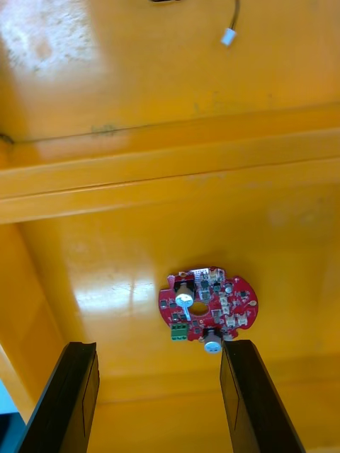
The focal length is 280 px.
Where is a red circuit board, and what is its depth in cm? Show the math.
Position in the image: (240, 304)
Edge pixels: (158, 305), (257, 301)
Size in the image = sqrt((257 - 158)^2 + (305 - 301)^2) = 99 px
Actual size ≈ 9.0 cm
Distance from the camera = focal length * actual size / size in the image = 280 * 9.0 / 99 = 25.5 cm
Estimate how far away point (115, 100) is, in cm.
19.0
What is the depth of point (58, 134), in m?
0.20
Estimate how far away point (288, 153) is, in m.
0.14
